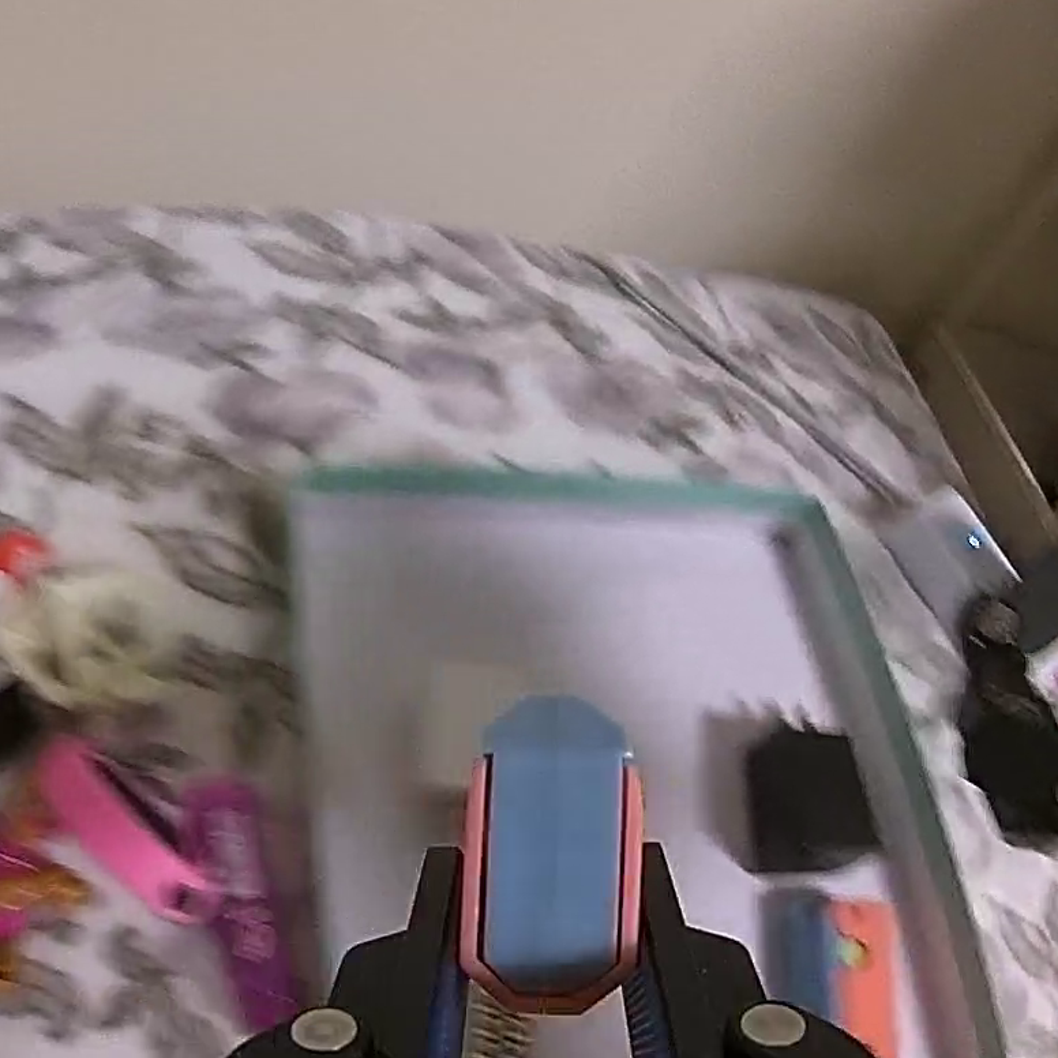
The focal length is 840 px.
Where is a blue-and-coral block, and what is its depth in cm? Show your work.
Location: (555, 851)
Edges: (547, 1014), (558, 697)
Apparent span = sqrt((558 - 547)**2 + (1014 - 697)**2) = 317 px
Actual span ~ 4.0 cm
Depth = focal length * actual span / apparent span = 840 * 4.0 / 317 = 10.6 cm
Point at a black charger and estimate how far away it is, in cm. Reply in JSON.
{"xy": [795, 795], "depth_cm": 28.0}
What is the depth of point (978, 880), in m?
0.33
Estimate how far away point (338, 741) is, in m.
0.27
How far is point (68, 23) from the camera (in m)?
0.28
